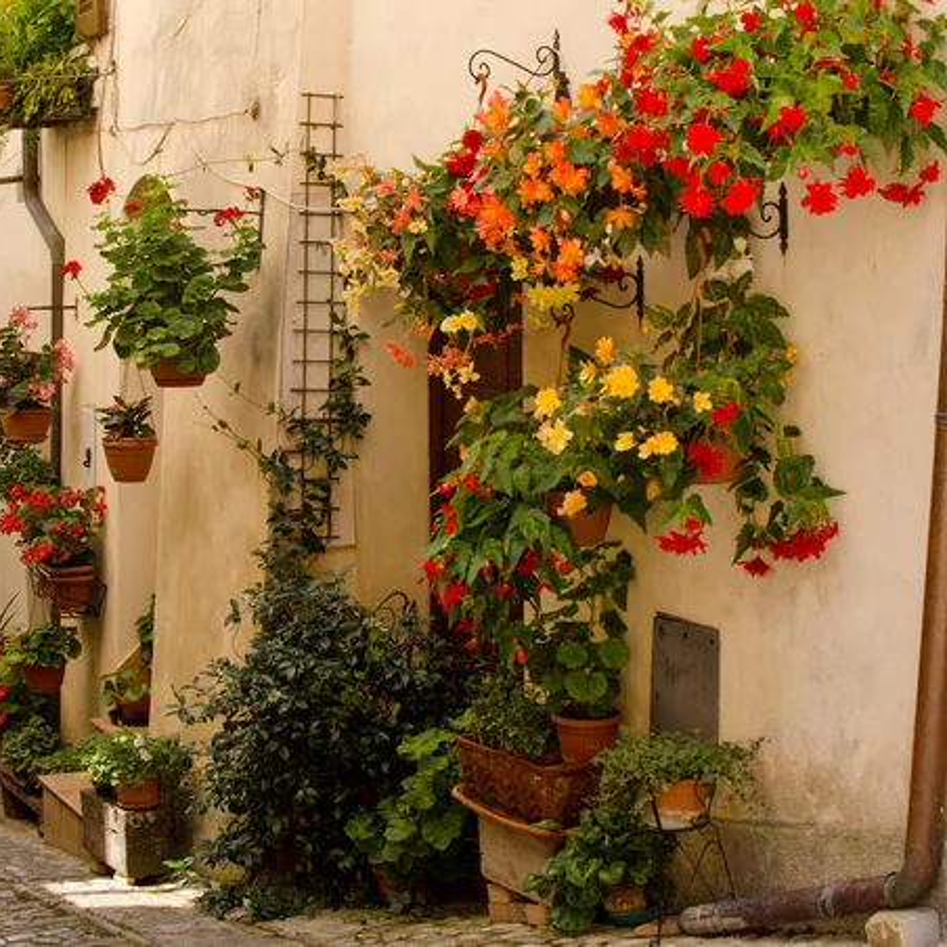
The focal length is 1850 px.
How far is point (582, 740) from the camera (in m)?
6.566
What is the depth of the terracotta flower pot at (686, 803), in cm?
598.0
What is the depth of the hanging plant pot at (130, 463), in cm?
1021.1
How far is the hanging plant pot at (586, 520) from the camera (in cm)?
595.7
